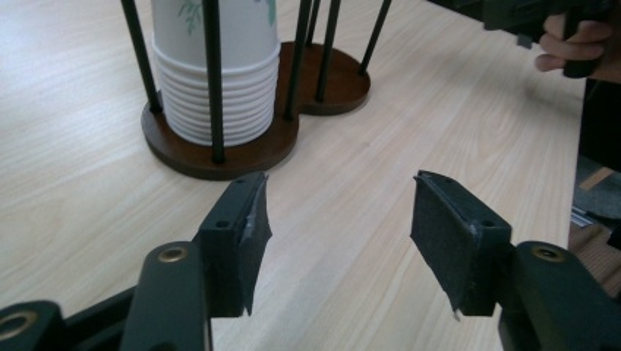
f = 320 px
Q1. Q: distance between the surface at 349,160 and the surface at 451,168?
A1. 8.1cm

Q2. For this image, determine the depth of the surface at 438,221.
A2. 8.6cm

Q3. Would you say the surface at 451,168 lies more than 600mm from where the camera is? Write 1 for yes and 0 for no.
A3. 0

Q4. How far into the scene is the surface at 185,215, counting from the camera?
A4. 18.0cm

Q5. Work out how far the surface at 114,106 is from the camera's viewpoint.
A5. 23.1cm

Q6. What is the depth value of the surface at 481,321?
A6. 16.6cm

